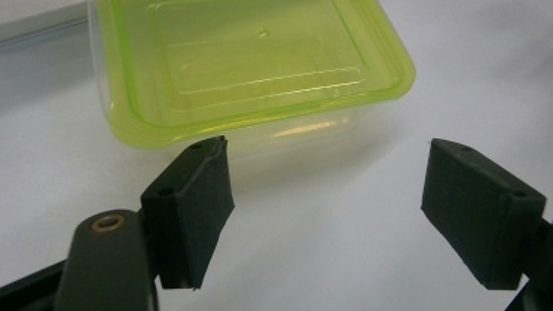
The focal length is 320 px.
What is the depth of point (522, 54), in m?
0.29
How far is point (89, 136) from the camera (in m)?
0.17
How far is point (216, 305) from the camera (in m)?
0.15
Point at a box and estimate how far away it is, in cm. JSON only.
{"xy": [246, 60], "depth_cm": 21.7}
